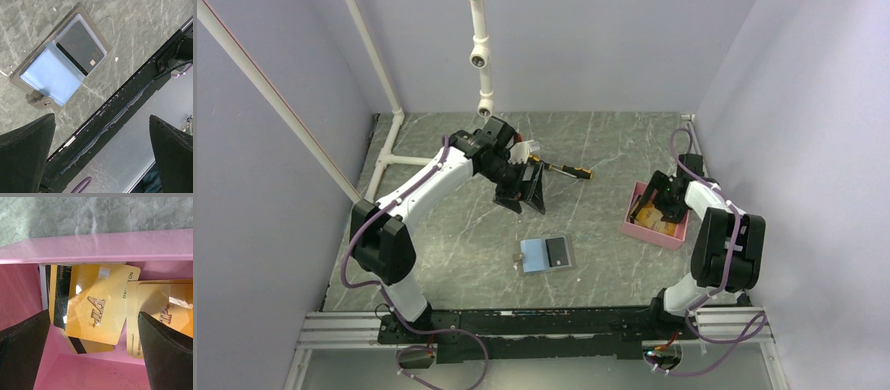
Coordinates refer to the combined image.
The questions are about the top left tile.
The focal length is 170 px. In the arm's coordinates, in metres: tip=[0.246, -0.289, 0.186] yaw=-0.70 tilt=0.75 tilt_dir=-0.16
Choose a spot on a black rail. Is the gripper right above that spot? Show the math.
Black rail: pixel (131, 94)
Going straight down, the gripper lands at: (36, 65)
Gap right in the picture ≈ 0.231 m
Gap up in the picture ≈ -0.136 m
Picture right, in the arm's axes = (cos(yaw), sin(yaw)) = (cos(-0.70), sin(-0.70)) = (0.765, -0.644)
Picture up, in the arm's axes = (-sin(yaw), cos(yaw)) = (0.644, 0.765)
Move = gap right × picture right + gap up × picture up = 0.231 × (0.765, -0.644) + (-0.136) × (0.644, 0.765) = (0.089, -0.253) m
Goal = tip + move = (0.246, -0.289) + (0.089, -0.253) = (0.335, -0.542) m
Length of the move = √(0.089² + (-0.253)²) = 0.268 m
Lined up (within 0.02 m)? 0.268 ≥ 0.02, so no
